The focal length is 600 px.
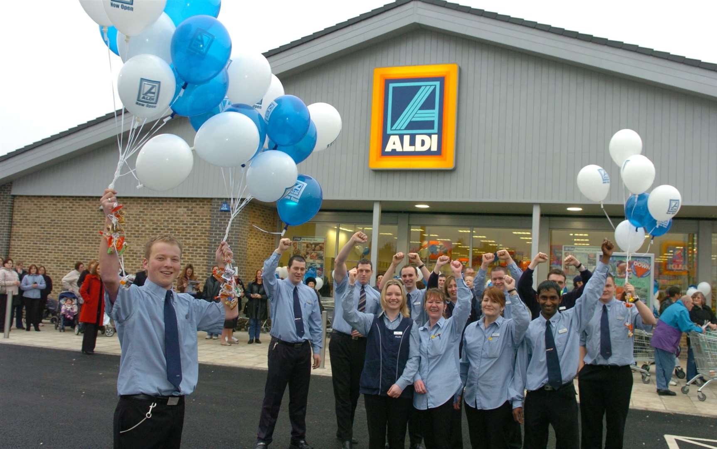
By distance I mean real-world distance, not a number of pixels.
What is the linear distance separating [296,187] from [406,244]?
11023 millimetres

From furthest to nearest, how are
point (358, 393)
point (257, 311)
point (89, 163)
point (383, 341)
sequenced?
point (89, 163), point (257, 311), point (358, 393), point (383, 341)

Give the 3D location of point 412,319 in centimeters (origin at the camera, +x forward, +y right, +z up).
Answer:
(554, 50, -88)

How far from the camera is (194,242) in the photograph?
16.3 metres

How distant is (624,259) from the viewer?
12734 mm

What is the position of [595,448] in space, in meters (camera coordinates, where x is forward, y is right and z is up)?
(5.44, 2.15, -2.03)

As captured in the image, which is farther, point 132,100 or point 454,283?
point 454,283

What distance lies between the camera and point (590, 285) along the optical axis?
5031mm

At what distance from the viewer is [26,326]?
15141 mm

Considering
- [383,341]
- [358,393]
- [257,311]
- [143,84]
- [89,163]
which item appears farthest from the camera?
[89,163]

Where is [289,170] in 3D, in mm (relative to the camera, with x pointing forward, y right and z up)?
(5559, -642, 498)

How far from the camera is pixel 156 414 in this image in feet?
11.3

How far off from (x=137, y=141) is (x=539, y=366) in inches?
500

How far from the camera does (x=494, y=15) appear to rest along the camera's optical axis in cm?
1372

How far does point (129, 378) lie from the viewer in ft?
11.3

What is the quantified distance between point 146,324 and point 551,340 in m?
3.21

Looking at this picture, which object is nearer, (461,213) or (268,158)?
(268,158)

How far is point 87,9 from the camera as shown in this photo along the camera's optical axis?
470 cm

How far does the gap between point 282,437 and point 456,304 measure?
2877 millimetres

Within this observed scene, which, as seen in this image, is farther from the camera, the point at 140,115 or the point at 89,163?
the point at 89,163

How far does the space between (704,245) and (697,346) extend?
5.02 m

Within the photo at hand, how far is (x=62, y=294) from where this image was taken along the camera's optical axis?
1551 cm

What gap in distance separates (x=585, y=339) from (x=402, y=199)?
9.02 meters
